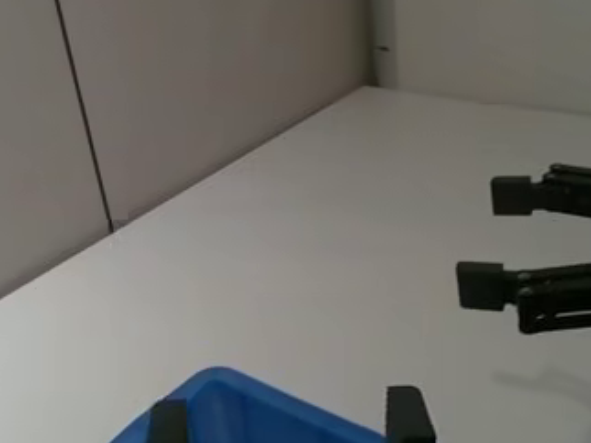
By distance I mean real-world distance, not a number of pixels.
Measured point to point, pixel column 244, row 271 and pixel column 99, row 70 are 8.0 in apart.
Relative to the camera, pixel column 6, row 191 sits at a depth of 20.8 in.
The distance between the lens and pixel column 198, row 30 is 25.6 in.
